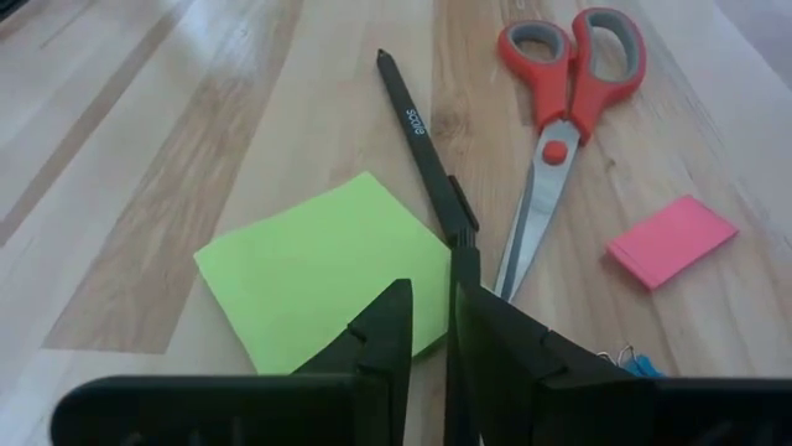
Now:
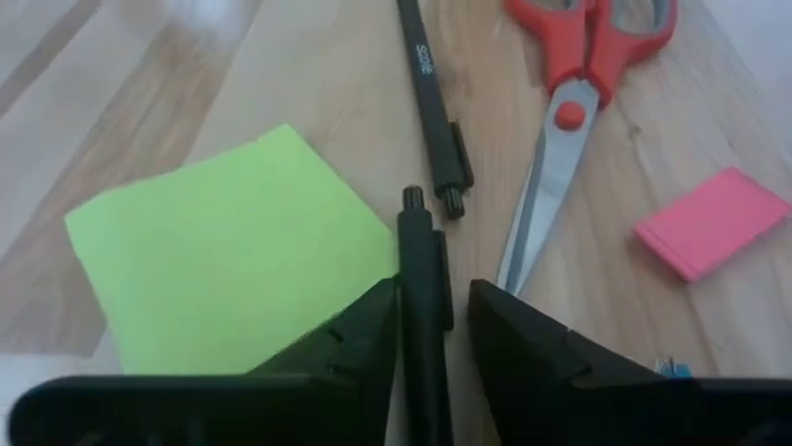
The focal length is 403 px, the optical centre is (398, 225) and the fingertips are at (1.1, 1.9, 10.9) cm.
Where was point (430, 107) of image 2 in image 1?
[427, 163]
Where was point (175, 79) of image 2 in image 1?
[217, 123]
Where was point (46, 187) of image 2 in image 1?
[116, 216]
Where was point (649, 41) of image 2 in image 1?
[622, 87]
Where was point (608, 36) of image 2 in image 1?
[587, 84]
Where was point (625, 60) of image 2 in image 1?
[602, 104]
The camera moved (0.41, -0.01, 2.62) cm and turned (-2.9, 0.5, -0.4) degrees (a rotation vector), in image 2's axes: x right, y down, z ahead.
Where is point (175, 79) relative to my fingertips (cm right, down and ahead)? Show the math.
Same point in image 1: (217, 123)
Lens distortion: small
Corrected for the turn = (217, 123) rotated by (2.9, -0.5, 0.4) degrees = (211, 99)
Parallax in x = 211 - 175 = 36 px
Pixels from centre = 211 - 398 = -187 px
Depth = (focal length * move right - pixels from centre * move ahead) / parallax = (403 * 0.41 - (-187) * 2.62) / 36 = (165.23 - (-489.94)) / 36 = 655.17 / 36 = 18.2 cm
Right of the camera: about -10.2 cm
Down from the camera: about -6.7 cm
From the fingertips = (right, down, depth) - fingertips = (-10.2, -6.7, 18.2) - (1.1, 1.9, 10.9) = (-11.3, -8.6, 7.3) cm
Between the fingers? no
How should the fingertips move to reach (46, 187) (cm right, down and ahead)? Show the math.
Same point in image 1: (116, 216)
Lens distortion: small
Corrected for the turn = (116, 216) rotated by (2.9, -0.5, 0.4) degrees = (110, 193)
Parallax in x = 110 - 46 = 64 px
Pixels from centre = 110 - 398 = -288 px
Depth = (focal length * move right - pixels from centre * move ahead) / parallax = (403 * 0.41 - (-288) * 2.62) / 64 = (165.23 - (-754.56)) / 64 = 919.79 / 64 = 14.4 cm
Right of the camera: about -12.8 cm
Down from the camera: about -1.4 cm
From the fingertips = (right, down, depth) - fingertips = (-12.8, -1.4, 14.4) - (1.1, 1.9, 10.9) = (-13.9, -3.3, 3.5) cm
Between the fingers? no
